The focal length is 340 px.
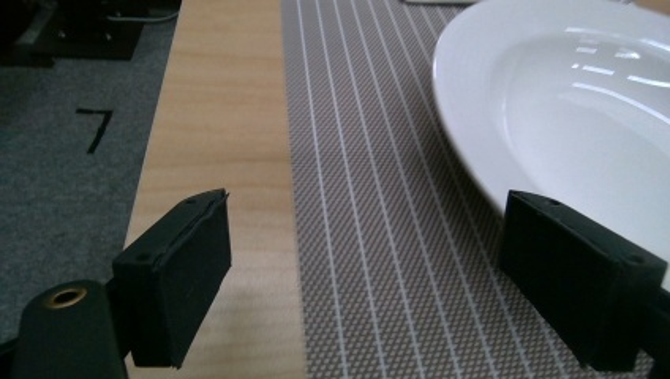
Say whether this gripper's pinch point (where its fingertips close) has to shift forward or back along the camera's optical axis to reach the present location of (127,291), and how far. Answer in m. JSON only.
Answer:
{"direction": "back", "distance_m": 0.051}

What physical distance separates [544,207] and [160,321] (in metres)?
0.09

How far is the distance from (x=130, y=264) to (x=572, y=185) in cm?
17.9

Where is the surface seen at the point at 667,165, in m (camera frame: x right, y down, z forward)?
(0.170, -0.013, 0.174)

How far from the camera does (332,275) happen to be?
5.10 inches

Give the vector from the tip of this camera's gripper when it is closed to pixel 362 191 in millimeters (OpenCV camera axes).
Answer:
(3, -7, 39)

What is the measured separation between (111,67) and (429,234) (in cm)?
131.8

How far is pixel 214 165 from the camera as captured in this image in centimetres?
15.1

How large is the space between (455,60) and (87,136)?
1099 mm

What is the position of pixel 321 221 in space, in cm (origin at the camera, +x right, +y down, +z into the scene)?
(-0.6, 1.3, 14.2)

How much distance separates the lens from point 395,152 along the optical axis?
0.17 metres

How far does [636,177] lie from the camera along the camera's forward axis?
6.61 inches

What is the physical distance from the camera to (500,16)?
183 millimetres

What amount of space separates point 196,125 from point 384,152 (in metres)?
0.09

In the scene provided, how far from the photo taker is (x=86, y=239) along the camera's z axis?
796mm

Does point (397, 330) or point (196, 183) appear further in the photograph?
point (196, 183)

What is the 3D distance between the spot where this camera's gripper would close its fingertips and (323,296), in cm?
3.6

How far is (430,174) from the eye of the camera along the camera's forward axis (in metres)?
0.16

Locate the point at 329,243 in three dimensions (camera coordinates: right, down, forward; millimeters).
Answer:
(-2, 22, 137)

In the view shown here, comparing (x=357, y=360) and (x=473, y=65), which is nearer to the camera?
(x=357, y=360)

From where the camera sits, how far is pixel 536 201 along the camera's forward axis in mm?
84

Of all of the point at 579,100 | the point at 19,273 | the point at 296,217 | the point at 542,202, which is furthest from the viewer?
the point at 19,273

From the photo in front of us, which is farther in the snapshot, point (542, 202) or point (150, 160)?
point (150, 160)

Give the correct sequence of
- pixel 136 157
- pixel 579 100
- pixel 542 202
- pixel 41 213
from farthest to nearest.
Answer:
1. pixel 136 157
2. pixel 41 213
3. pixel 579 100
4. pixel 542 202

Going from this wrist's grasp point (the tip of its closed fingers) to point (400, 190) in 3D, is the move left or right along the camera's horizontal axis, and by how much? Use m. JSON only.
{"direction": "right", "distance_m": 0.020}

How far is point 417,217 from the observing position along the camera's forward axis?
0.487ft
